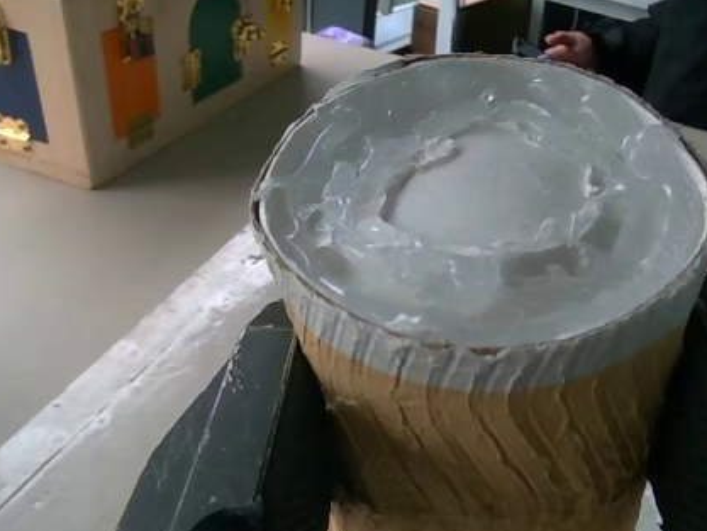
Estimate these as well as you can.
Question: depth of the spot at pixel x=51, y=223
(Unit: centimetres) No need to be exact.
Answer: 42

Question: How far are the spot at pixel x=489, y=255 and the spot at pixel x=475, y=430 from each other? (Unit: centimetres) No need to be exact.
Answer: 2

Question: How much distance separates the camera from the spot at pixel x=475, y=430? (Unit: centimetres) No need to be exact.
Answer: 6

